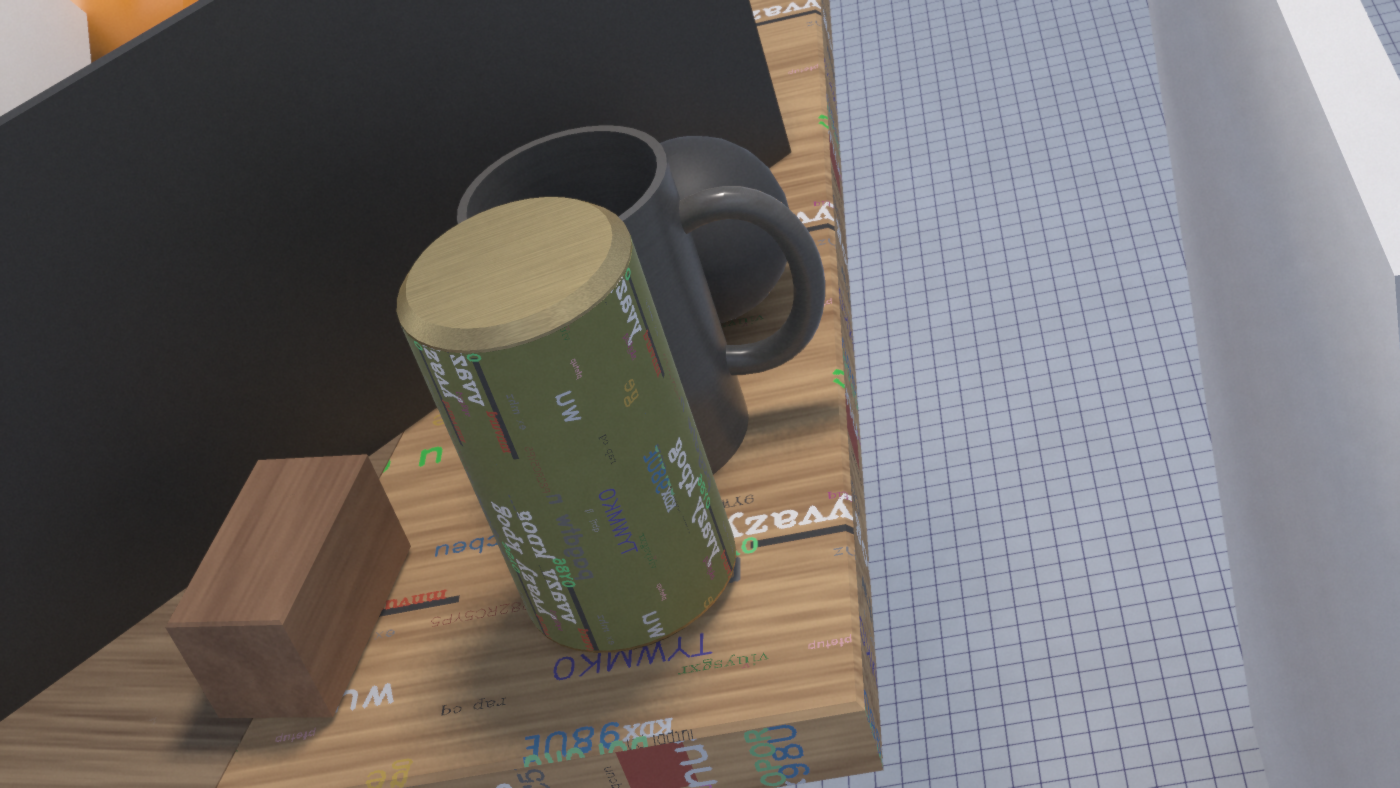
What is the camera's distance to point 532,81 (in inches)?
27.49

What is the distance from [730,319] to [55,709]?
252 mm

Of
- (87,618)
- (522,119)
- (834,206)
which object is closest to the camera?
(87,618)

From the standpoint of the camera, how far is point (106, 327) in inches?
24.68

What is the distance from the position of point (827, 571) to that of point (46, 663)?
0.252 metres

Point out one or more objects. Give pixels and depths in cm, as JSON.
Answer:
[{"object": "can", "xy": [570, 421], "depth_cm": 54.4}]

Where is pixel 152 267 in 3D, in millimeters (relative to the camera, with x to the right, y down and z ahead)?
(-168, -39, 630)

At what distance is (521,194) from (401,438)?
0.370 feet

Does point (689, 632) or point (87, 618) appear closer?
point (689, 632)

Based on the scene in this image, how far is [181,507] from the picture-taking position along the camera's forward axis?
0.666 metres

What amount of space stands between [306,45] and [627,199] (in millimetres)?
110

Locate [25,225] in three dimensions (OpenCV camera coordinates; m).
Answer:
(-0.196, -0.049, 0.599)

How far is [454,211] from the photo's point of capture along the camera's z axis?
0.696m

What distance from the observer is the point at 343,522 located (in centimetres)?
62.2

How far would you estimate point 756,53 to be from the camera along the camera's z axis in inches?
29.90

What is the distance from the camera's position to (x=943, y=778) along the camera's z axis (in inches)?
53.64

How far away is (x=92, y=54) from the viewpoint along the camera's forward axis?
27.82 inches

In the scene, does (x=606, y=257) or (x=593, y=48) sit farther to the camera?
(x=593, y=48)
